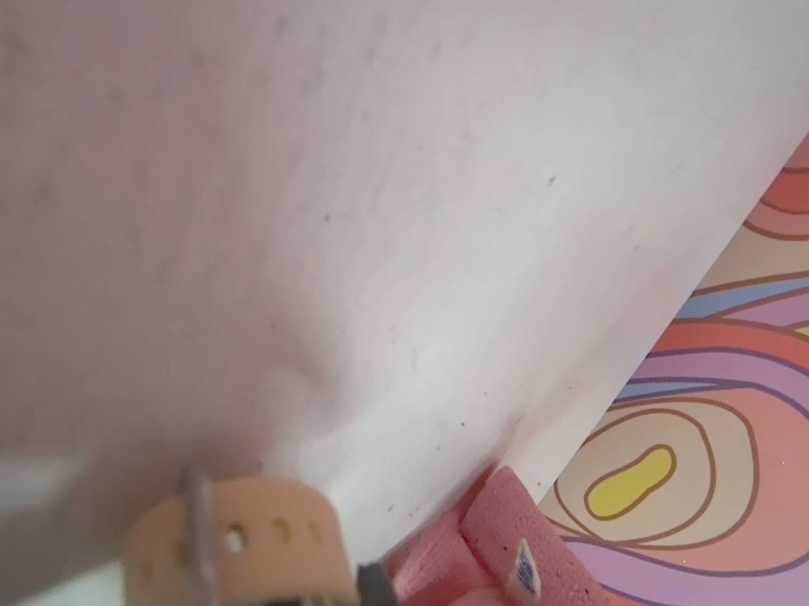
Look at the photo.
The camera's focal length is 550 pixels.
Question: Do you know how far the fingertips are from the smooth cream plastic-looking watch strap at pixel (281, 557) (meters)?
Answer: 0.028 m

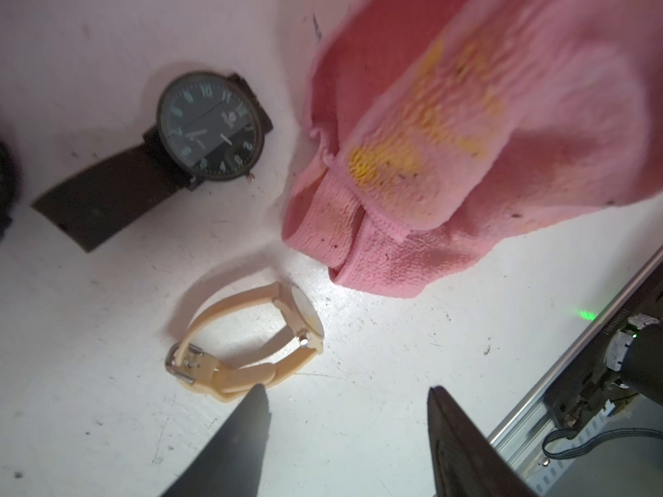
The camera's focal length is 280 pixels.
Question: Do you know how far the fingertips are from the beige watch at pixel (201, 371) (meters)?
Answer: 0.079 m

